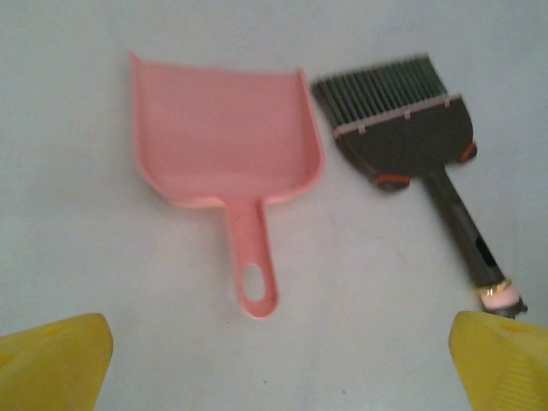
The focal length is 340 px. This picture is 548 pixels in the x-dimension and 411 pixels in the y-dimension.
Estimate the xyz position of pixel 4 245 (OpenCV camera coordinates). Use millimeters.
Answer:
(-166, 25, 206)

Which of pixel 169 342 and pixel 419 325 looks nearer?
pixel 169 342

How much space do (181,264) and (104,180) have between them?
0.079 meters

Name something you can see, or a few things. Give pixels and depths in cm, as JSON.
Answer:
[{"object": "pink dustpan", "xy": [224, 136], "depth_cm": 26.9}]

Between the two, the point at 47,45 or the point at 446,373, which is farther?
the point at 446,373

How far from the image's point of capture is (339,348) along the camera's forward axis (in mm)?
251

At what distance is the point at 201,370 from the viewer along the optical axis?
0.720 ft

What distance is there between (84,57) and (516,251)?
421mm

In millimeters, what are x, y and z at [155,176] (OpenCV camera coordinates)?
(-86, -20, 243)

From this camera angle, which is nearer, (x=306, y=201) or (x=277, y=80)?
(x=306, y=201)

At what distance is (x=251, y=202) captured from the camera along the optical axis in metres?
0.243

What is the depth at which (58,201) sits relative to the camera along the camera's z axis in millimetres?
221

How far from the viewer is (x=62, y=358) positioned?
76mm

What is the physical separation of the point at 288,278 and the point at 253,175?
0.084 m

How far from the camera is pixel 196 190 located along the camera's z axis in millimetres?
251

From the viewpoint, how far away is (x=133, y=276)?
0.730ft

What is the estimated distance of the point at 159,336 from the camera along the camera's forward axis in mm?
218

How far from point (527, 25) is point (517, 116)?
0.509 feet
